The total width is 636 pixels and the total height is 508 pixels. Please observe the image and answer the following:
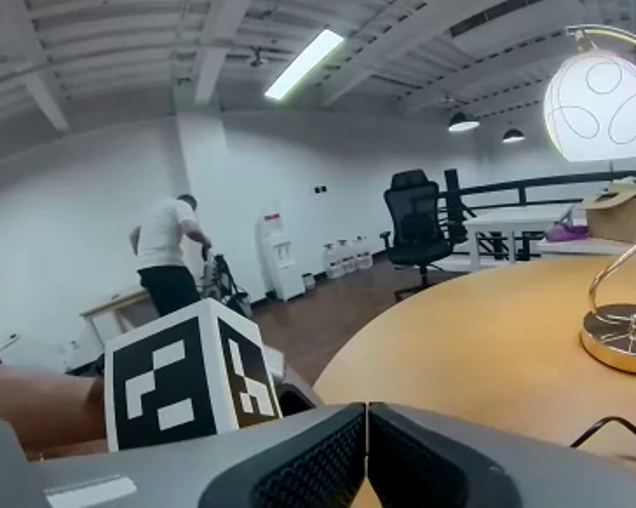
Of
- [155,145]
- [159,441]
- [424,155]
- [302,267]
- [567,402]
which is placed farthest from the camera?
[424,155]

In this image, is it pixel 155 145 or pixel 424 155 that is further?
pixel 424 155

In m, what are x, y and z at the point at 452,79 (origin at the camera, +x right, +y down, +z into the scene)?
(2.155, -3.068, 3.695)

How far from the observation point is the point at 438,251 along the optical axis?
194.3 cm

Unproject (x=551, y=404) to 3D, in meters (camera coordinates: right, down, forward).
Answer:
(0.236, 0.156, 0.179)

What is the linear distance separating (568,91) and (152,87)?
396.9cm

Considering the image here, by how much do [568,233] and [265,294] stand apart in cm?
331.8

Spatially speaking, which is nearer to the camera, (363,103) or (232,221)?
(232,221)

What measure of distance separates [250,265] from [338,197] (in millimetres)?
1754

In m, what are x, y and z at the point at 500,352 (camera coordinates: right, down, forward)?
(0.251, 0.136, 0.292)

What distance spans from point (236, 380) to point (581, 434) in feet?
0.956

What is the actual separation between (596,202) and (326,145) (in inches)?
152.64

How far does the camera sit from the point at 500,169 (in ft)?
15.778

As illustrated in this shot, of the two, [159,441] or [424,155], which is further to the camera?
[424,155]

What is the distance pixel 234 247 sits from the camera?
328.8cm

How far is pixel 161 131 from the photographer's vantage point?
9.621 ft

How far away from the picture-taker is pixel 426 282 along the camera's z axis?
2.184 m

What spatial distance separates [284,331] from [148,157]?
2573 mm

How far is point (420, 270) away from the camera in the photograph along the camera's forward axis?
2135mm

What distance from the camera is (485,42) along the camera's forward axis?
2.210m

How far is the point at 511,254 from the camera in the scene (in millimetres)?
1891

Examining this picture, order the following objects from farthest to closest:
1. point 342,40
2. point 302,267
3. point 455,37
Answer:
point 302,267 → point 455,37 → point 342,40

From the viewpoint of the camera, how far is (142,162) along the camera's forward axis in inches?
112.28
